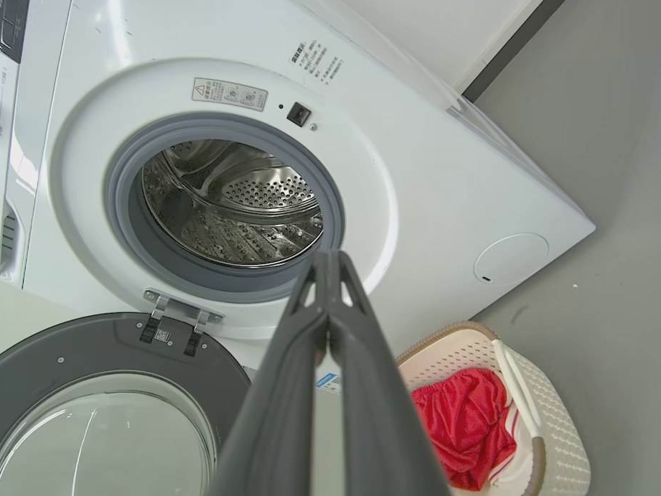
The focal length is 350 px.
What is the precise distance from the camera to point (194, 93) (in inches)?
15.57

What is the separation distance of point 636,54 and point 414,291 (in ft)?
1.92

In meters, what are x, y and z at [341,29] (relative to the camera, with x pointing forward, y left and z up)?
(0.369, -0.011, 0.232)

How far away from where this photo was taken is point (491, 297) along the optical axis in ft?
2.04

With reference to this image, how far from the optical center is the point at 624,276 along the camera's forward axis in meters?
0.50

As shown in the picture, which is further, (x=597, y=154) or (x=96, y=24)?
(x=597, y=154)

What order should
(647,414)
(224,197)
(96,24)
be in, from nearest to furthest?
(96,24), (647,414), (224,197)

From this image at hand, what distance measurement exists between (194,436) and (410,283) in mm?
428

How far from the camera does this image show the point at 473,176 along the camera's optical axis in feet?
1.51

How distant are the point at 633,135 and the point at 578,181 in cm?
10.3

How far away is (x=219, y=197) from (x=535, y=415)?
0.82 m

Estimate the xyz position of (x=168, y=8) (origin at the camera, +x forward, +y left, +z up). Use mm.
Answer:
(324, 155, 229)

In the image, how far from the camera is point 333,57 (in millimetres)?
359

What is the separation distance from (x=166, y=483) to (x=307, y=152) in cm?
53.9

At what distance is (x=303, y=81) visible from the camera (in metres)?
0.37

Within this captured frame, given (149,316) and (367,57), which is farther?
(149,316)

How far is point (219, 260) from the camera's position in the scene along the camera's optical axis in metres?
0.68

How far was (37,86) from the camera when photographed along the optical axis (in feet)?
1.22

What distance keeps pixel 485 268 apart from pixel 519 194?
14.0 cm

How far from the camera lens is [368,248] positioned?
1.821ft

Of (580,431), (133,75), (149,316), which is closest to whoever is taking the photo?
(133,75)

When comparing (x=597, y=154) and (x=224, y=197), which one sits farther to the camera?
(x=224, y=197)

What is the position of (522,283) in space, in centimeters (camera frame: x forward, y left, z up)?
(63.8, -34.1, -6.4)
